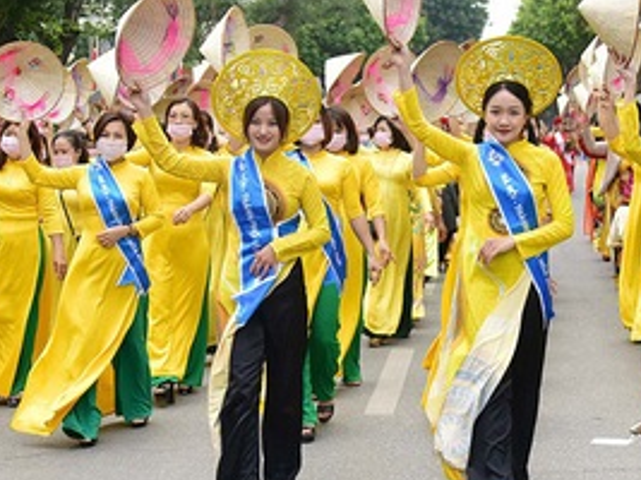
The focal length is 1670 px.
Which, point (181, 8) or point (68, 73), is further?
point (68, 73)

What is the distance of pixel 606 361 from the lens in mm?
10675

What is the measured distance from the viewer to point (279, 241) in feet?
20.2

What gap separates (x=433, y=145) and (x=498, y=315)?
673 mm

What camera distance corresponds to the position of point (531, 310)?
6.22 metres

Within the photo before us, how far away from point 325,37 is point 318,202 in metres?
68.0

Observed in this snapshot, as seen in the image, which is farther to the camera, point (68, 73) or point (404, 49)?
point (68, 73)

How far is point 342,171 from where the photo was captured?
9.02 metres

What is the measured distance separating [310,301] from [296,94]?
224 centimetres

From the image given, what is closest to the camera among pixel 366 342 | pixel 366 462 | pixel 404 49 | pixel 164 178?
pixel 404 49

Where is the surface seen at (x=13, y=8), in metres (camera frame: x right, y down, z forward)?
(-5.24, -3.96, 28.52)

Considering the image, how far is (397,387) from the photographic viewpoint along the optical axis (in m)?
9.69

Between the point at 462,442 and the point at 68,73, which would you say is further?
the point at 68,73

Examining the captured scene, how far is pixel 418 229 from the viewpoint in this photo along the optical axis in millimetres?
13466

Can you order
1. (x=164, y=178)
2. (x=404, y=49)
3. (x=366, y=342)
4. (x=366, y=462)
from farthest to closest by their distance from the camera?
1. (x=366, y=342)
2. (x=164, y=178)
3. (x=366, y=462)
4. (x=404, y=49)

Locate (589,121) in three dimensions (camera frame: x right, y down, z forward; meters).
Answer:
(1.51, -0.67, 9.33)

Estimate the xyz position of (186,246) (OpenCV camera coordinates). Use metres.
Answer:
(-0.73, 0.03, 9.09)

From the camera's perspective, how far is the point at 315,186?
252 inches

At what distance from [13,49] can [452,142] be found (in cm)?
387

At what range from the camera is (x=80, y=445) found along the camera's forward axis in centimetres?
789

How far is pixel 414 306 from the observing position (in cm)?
1276

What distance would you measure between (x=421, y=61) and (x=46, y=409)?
3.15m

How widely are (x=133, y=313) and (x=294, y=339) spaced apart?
197cm
